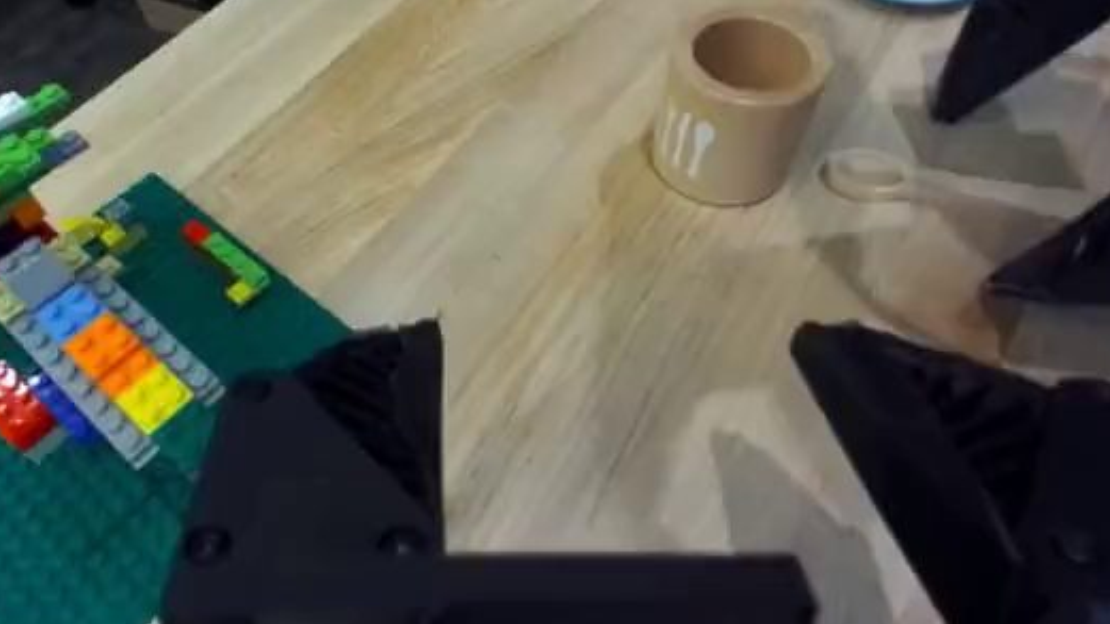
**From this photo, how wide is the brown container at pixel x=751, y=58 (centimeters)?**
5.5

